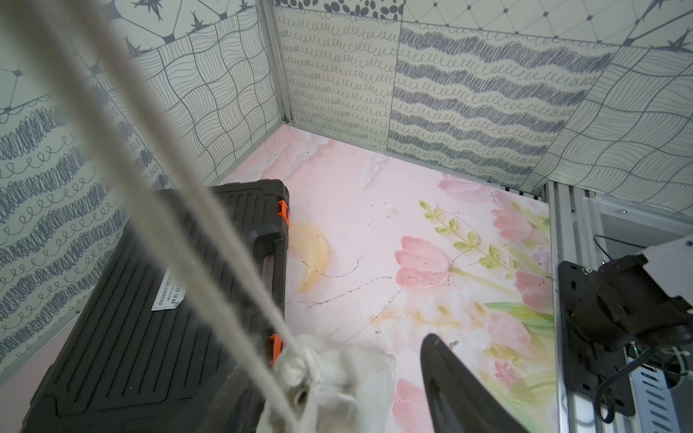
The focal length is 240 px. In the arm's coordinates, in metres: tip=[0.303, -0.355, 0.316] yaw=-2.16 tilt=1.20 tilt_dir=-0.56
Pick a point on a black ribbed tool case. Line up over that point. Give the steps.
Black ribbed tool case: pixel (138, 359)
Spot straight below the gripper: (358, 415)
Error right in the image ≈ -0.264 m
Error up in the image ≈ 0.046 m
Image right, in the arm's axes = (cos(yaw), sin(yaw)) = (cos(-2.16), sin(-2.16)) = (-0.556, -0.831)
Image up, in the arm's axes = (-sin(yaw), cos(yaw)) = (0.831, -0.556)
Move = error right × image right + error up × image up = -0.264 × (-0.556, -0.831) + 0.046 × (0.831, -0.556) = (0.185, 0.194) m
Goal = tip + move = (0.303, -0.355) + (0.185, 0.194) = (0.488, -0.161) m
Distance to move = √(0.185² + 0.194²) = 0.268 m
Lined up before the move (within 0.02 m)? 0.268 ≥ 0.02, so no
